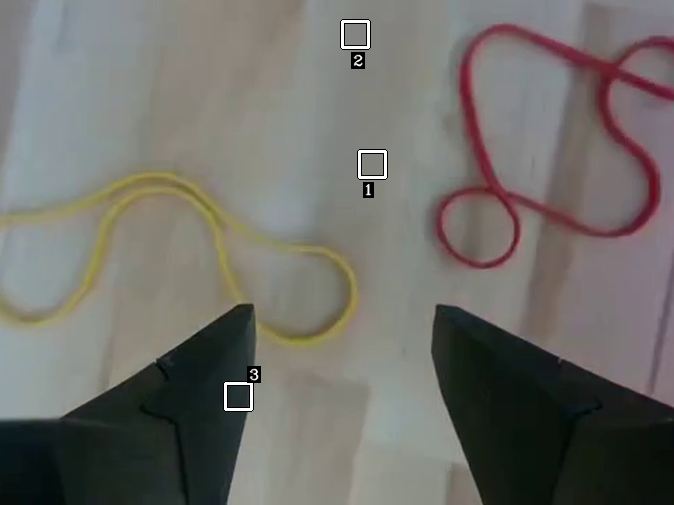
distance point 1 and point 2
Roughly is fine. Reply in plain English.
It comes to 4 cm.
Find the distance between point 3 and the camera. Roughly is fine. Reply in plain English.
I'd say 9 cm.
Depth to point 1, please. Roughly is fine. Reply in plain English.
Looks like 15 cm.
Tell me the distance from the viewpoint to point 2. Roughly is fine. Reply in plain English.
Roughly 15 cm from the viewpoint.
